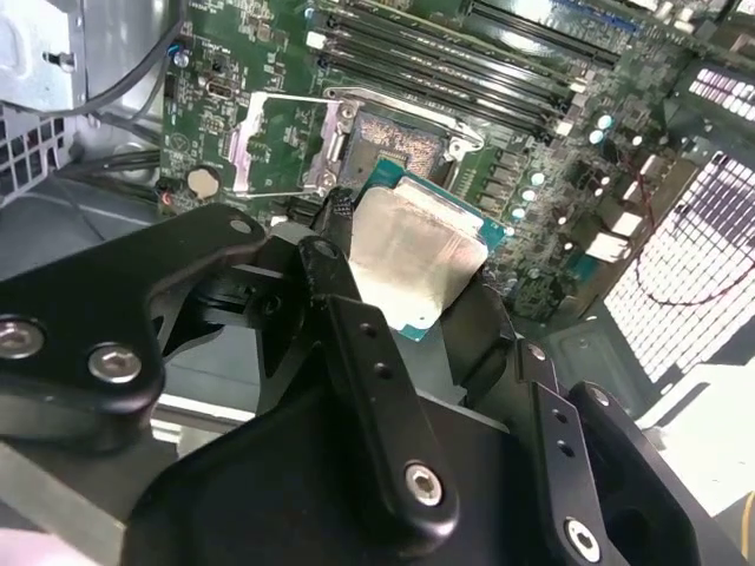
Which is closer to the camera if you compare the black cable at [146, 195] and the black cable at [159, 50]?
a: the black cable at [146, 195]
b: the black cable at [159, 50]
b
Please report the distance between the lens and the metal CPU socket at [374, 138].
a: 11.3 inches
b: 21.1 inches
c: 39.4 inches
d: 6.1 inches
a
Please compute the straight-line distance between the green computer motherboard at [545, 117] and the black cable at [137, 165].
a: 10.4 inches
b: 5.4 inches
a
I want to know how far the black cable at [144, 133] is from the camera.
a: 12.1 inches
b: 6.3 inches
a
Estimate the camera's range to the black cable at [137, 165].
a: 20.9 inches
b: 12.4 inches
b
